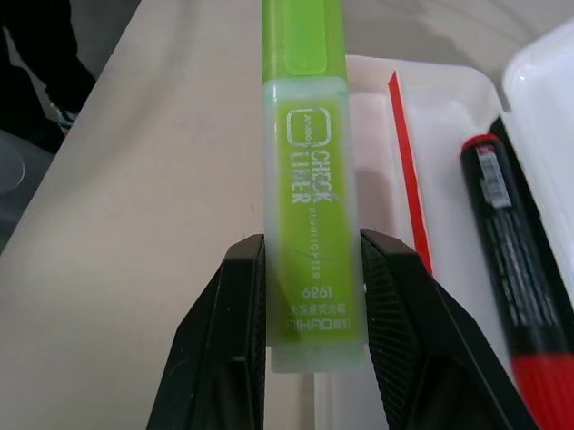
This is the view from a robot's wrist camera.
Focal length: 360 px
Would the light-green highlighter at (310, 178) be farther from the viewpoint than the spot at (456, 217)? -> no
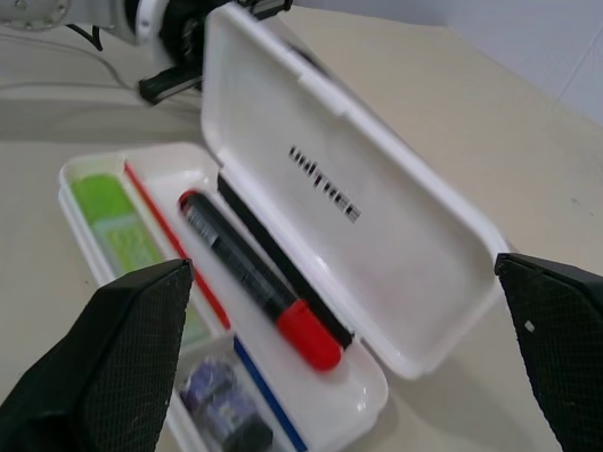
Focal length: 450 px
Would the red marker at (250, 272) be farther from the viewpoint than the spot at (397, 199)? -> yes
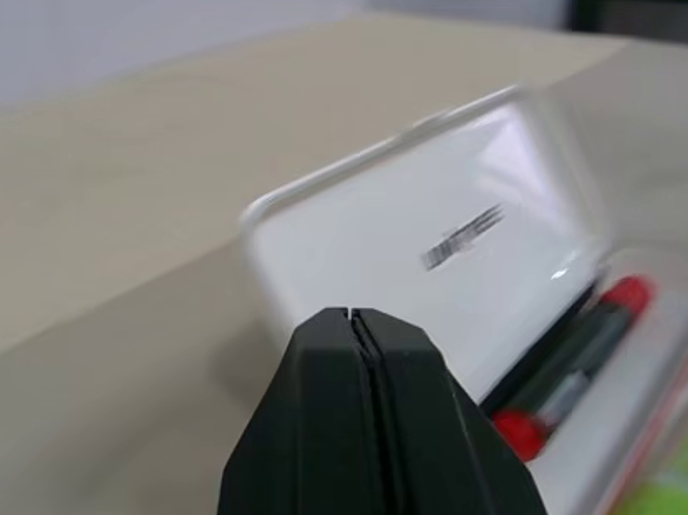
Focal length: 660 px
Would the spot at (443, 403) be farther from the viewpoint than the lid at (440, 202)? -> no
